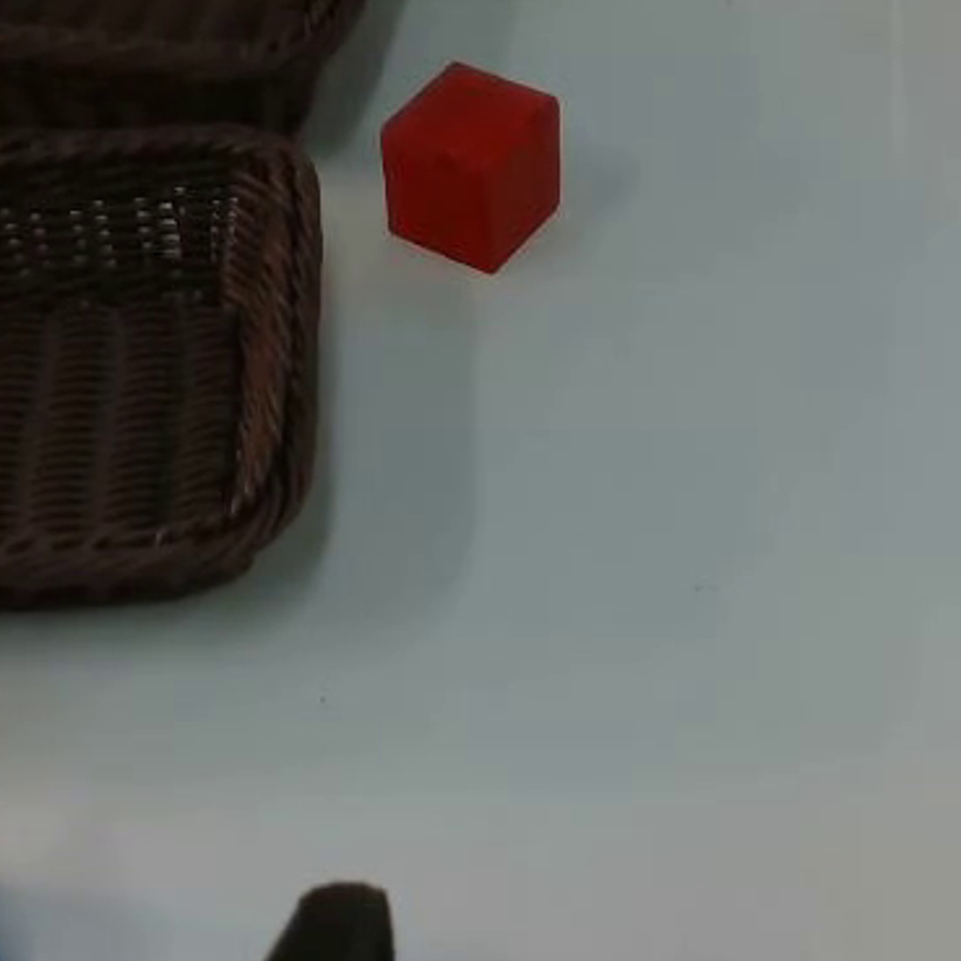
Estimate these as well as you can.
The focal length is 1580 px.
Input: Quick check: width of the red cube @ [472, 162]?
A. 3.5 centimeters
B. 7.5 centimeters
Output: B.
